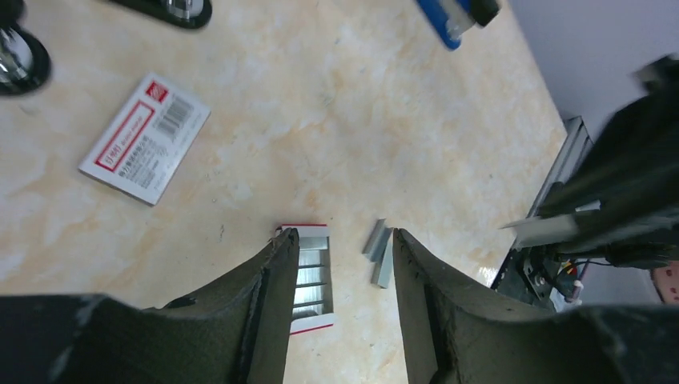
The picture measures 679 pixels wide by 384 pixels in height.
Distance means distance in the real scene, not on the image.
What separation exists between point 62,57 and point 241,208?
12.7 cm

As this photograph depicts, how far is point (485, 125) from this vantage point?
1.444 feet

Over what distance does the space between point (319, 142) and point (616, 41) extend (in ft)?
1.914

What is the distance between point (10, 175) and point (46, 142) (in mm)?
22

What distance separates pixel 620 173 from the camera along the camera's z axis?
5.44 inches

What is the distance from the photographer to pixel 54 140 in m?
0.176

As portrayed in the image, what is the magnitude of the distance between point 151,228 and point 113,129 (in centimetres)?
5.7

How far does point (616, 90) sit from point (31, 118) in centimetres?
77.9

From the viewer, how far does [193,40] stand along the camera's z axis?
0.230 meters

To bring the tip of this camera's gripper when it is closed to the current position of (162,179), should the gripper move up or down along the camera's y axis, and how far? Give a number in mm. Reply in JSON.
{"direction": "up", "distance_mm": 26}

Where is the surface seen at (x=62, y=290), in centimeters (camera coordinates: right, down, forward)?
(-13.8, 4.8, 16.8)

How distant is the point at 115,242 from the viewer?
184 millimetres

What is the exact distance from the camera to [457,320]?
2.58 inches

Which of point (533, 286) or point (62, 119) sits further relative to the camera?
point (533, 286)

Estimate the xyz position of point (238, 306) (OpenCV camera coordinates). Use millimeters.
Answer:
(-22, 23, 70)

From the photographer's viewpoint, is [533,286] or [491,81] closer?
[533,286]

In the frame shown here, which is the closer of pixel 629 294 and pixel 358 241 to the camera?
pixel 358 241

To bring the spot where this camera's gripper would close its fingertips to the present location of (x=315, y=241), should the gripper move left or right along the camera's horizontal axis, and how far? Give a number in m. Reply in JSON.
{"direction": "left", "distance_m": 0.022}

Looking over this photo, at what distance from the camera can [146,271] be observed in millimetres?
190

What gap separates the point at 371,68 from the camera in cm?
32.9

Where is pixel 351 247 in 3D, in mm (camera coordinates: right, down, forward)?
(5, 45, 278)

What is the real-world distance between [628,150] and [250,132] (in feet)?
0.698

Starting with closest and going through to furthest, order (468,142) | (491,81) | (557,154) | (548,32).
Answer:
(468,142)
(491,81)
(557,154)
(548,32)

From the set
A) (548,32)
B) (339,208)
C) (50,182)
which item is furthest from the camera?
(548,32)

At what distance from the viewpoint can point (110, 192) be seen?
187mm

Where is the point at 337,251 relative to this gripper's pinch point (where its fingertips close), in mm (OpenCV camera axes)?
(-6, 27, 120)

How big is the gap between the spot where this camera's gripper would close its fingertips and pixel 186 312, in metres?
0.092
